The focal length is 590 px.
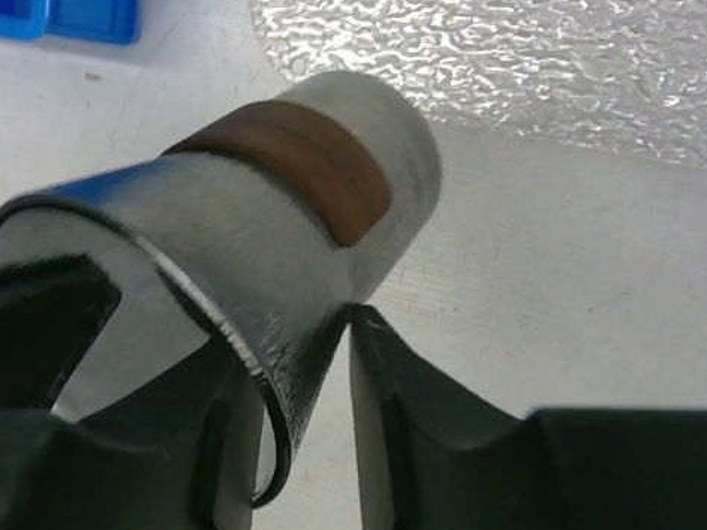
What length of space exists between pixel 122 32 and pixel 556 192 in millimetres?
258

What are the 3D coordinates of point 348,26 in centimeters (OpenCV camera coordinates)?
(-0.3, -12.8, 31.1)

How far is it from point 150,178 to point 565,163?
0.243 metres

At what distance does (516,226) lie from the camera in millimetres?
321

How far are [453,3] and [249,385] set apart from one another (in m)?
0.256

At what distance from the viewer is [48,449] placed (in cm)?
3.5

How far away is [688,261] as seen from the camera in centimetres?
30.7

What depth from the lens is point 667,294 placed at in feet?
1.030

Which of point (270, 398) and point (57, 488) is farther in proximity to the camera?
point (270, 398)

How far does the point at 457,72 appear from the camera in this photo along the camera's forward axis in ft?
1.003

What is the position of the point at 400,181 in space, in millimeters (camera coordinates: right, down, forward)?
(13, -23, 162)

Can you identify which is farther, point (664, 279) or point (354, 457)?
point (354, 457)

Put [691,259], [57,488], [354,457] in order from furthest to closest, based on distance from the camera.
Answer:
[354,457], [691,259], [57,488]

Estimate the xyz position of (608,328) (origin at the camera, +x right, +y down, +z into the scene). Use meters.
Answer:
(0.137, 0.034, 0.325)

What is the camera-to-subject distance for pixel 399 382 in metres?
0.091

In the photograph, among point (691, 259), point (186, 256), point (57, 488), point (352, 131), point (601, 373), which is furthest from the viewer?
point (601, 373)

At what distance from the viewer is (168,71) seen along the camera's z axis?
1.113ft

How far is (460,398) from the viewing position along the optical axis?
0.085 meters

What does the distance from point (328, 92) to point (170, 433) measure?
124 millimetres

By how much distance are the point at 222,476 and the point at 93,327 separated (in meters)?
0.088

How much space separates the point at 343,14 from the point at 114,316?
8.65 inches

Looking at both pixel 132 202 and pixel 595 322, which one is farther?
pixel 595 322

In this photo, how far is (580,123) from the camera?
11.82 inches
